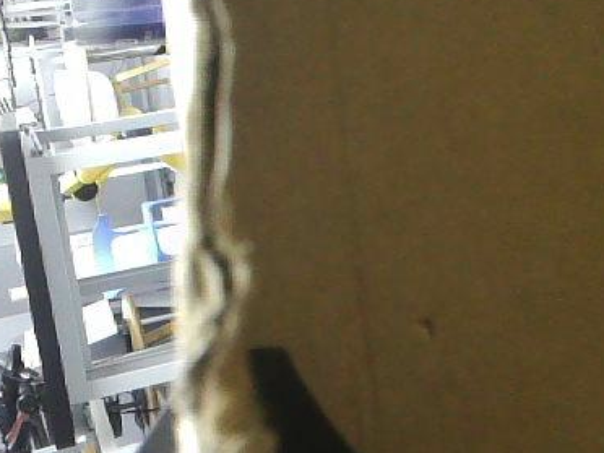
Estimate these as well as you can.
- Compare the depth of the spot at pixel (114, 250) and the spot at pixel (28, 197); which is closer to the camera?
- The spot at pixel (28, 197)
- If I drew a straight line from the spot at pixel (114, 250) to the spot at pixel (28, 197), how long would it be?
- 10.8 feet
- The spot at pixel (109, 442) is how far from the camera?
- 6.9 feet
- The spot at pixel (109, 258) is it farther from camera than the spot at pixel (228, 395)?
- Yes
